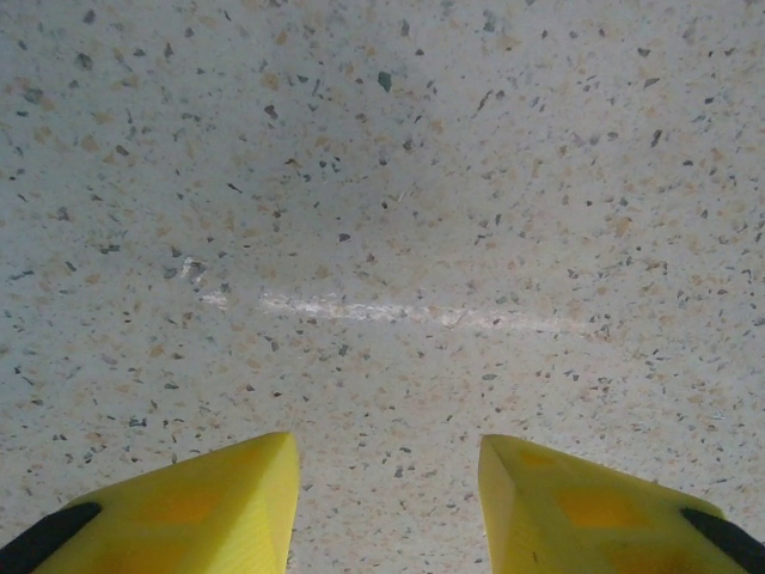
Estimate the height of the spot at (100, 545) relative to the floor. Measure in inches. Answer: It's 3.1 in up.
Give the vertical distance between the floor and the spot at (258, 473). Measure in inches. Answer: Its height is 2.5 in.
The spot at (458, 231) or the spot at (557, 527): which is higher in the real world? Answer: The spot at (557, 527) is higher.
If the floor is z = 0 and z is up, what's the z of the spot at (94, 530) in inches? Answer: It's 3.0 in up.
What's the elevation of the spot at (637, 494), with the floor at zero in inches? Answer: Its height is 3.0 in.
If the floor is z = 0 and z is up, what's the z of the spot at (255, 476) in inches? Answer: It's 2.6 in up.
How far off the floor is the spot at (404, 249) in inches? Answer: Its height is 0.0 in.
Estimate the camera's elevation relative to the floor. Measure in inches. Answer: The camera is at 4.7 in.
